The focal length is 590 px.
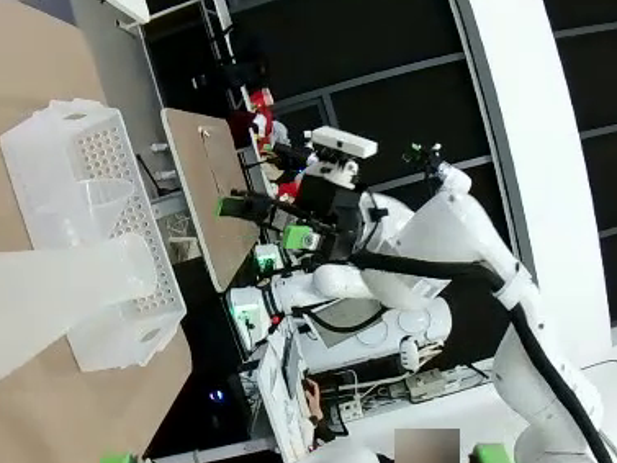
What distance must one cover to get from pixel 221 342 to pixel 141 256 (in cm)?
155.4

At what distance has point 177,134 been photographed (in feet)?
5.99

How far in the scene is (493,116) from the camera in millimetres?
4505

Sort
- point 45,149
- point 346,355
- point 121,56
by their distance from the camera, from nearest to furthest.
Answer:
1. point 45,149
2. point 346,355
3. point 121,56

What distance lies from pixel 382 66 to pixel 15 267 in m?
4.40

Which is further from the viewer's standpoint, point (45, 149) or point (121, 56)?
point (121, 56)

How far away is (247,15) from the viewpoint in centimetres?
443.3

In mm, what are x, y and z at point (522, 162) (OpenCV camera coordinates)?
(1688, -570, 4477)

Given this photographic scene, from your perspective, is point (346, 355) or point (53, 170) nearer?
point (53, 170)

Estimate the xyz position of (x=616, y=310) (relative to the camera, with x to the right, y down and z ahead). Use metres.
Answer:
(2.739, 0.641, 4.757)

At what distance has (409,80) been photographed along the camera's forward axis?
4540 mm

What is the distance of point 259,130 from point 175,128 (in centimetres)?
201.0

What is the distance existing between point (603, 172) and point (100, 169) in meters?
4.73

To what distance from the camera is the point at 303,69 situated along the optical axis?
4.51 meters

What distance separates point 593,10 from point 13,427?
16.935ft

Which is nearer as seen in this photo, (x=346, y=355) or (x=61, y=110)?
(x=61, y=110)

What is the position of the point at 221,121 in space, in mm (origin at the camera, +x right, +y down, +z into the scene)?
(-386, -496, 2618)

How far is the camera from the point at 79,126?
678mm

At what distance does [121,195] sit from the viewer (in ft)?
2.46

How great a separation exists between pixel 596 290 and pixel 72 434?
4908 millimetres

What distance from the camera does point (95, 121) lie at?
70.3 cm

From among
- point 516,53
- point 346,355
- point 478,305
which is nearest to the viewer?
point 346,355

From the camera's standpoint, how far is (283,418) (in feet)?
6.77
